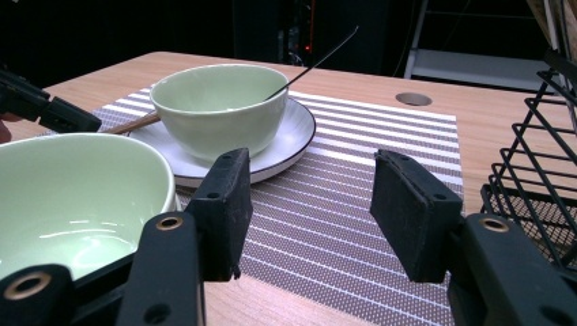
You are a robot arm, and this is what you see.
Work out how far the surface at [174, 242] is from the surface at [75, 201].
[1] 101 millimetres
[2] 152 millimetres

[2]

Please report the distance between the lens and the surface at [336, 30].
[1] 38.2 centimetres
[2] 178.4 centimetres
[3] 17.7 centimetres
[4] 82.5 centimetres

[2]

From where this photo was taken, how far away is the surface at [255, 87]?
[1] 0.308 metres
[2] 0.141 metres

[1]

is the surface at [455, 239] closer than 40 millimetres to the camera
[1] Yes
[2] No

[2]

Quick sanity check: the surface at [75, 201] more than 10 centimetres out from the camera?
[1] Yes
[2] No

[1]

